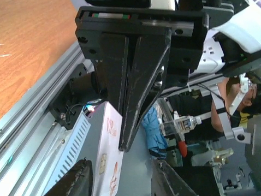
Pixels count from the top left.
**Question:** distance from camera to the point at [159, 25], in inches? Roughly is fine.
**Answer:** 6 in.

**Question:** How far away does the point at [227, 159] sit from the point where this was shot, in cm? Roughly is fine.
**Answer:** Close to 334 cm.

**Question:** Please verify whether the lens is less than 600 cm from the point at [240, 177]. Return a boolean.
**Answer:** True

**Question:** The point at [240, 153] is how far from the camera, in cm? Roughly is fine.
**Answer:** I'd say 330 cm.

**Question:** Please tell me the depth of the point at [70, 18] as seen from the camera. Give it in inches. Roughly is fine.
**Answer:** 23 in, roughly.

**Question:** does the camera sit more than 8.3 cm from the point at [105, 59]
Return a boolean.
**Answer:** True

